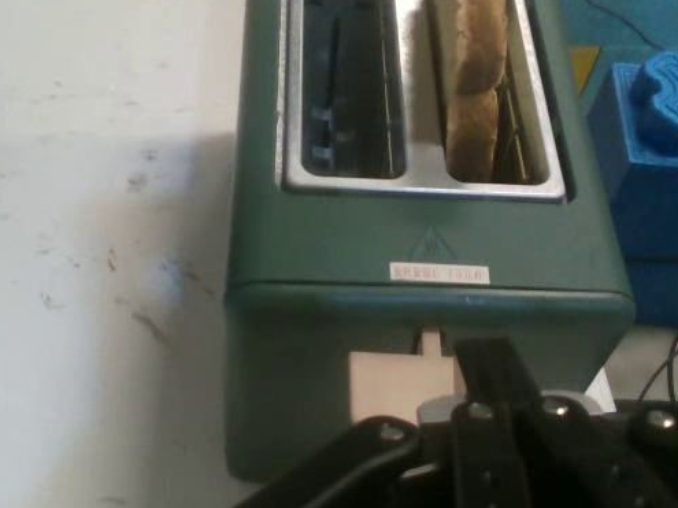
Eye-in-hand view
Input: Please compare pixel (470, 290) and pixel (574, 466) and say which is nearer to the camera. Format: JSON
Output: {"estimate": "pixel (574, 466)"}
Input: Pixel (377, 93) vs pixel (48, 369), which is nearer the lens? Format: JSON
Output: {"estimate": "pixel (377, 93)"}
Input: I want to know how far pixel (543, 92) is from the camera. (in centimetres) Roughly is fine. Format: JSON
Output: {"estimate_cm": 30}
Input: Report the depth value at pixel (589, 226). (in centimetres) Roughly is fine. Format: JSON
Output: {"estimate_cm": 26}
Input: How much distance lies between pixel (589, 226) and pixel (543, 92), point to point? (in centimetres) Roughly is fine. Format: JSON
Output: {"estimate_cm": 6}
